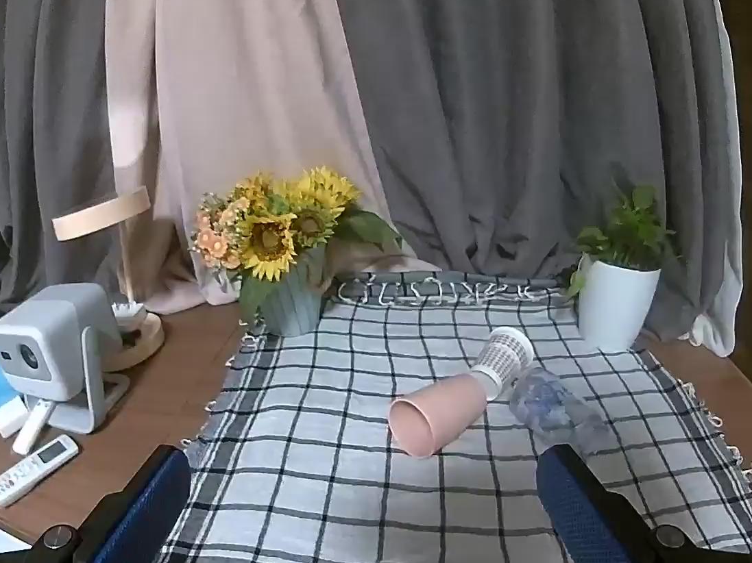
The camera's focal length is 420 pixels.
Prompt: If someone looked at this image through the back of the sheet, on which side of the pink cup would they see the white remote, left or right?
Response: right

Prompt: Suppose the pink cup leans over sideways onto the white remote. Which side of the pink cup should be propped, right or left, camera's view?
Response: left

